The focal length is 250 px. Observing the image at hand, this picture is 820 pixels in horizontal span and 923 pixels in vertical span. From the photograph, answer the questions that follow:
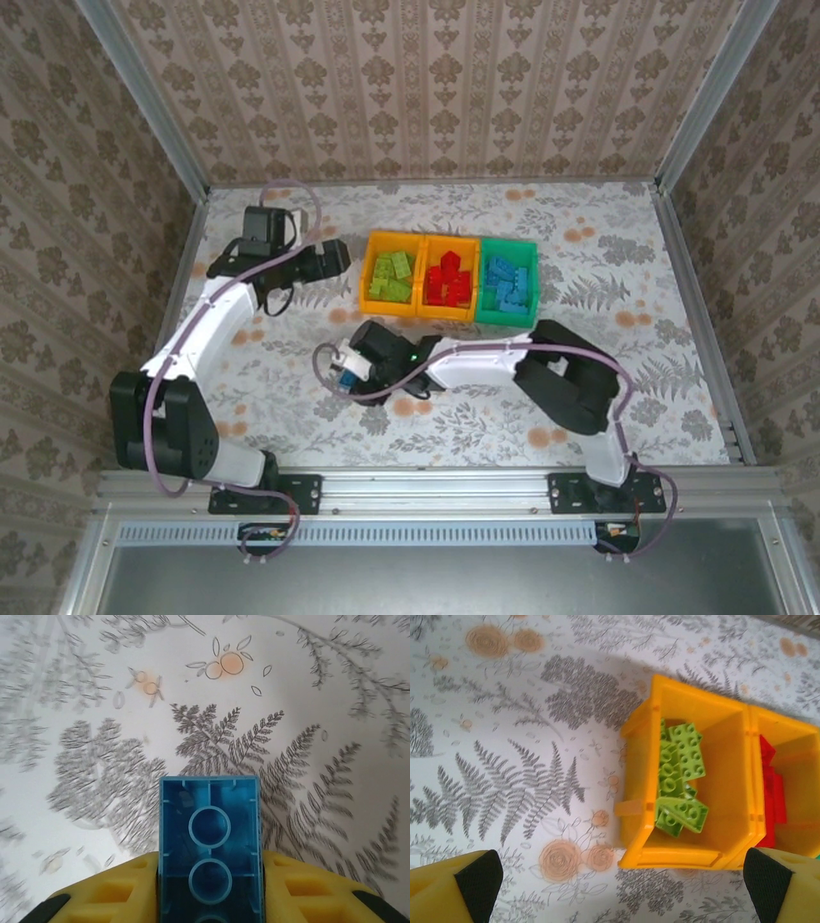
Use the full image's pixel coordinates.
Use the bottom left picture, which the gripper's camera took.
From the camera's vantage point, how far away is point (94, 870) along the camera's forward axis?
0.375ft

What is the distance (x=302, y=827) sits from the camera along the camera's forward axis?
0.111 meters

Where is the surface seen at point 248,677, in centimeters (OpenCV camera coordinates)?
(2.1, -4.6, 12.6)

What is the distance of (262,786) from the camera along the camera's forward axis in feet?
0.378

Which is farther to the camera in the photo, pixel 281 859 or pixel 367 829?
pixel 367 829

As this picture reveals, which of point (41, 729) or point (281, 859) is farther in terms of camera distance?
point (41, 729)

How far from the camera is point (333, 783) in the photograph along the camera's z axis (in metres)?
0.113

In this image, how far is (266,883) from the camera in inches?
2.98

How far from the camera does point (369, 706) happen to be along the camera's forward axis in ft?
0.388

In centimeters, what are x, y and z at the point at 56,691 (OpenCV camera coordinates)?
(-8.1, -4.1, 13.3)

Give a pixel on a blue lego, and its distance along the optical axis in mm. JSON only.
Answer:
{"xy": [210, 852], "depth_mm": 81}

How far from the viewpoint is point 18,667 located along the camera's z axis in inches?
5.40

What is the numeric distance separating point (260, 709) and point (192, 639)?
5.3cm

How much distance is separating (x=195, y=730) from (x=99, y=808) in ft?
0.193

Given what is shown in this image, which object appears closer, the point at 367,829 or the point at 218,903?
the point at 218,903

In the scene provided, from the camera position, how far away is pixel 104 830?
11.7cm

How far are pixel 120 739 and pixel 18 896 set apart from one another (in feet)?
0.282
